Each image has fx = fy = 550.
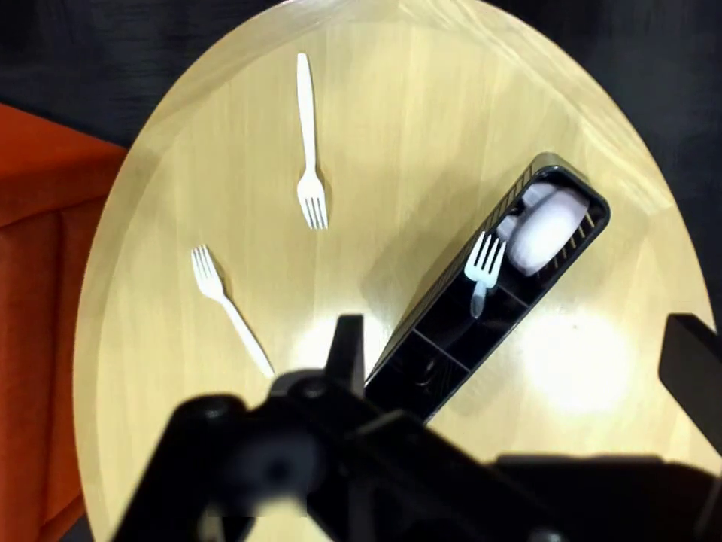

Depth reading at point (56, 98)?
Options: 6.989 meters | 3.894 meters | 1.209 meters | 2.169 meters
1.209 meters
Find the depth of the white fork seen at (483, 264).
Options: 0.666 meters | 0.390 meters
0.390 meters
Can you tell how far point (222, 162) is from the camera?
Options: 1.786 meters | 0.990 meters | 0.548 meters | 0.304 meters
0.548 meters
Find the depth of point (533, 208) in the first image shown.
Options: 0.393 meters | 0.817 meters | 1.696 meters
0.393 meters
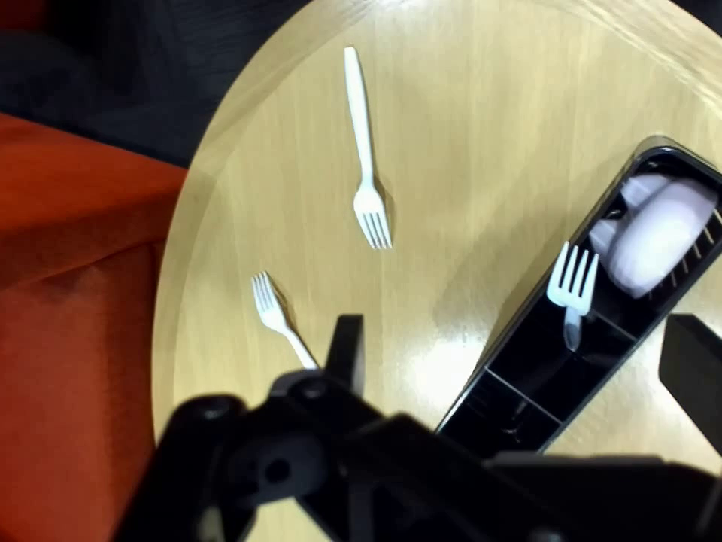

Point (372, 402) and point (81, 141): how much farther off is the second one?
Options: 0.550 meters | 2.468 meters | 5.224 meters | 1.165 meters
0.550 meters
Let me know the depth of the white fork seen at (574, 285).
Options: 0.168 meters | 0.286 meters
0.286 meters
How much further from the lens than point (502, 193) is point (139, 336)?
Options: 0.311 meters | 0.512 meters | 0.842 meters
0.512 meters
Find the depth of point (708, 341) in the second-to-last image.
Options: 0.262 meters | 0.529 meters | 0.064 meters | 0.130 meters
0.130 meters
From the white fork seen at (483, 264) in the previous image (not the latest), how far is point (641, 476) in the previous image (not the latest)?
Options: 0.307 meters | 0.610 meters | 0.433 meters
0.307 meters
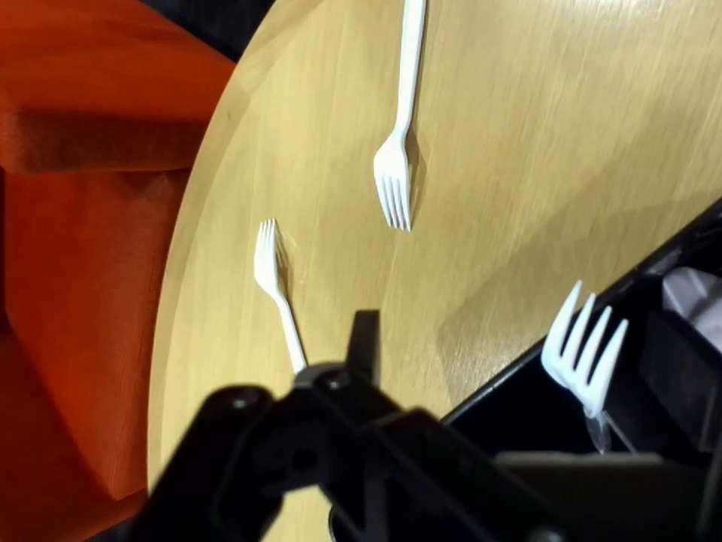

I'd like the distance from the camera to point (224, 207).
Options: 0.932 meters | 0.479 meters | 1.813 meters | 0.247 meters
0.479 meters
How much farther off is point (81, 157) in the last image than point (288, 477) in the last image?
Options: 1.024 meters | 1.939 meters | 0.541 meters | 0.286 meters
0.541 meters
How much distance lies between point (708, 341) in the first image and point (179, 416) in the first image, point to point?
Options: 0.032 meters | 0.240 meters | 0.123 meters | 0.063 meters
0.123 meters
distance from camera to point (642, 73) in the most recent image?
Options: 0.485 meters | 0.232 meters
0.232 meters
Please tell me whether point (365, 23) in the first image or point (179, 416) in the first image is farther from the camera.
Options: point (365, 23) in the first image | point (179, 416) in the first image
point (365, 23) in the first image
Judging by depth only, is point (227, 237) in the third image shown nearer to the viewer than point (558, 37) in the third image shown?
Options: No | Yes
No
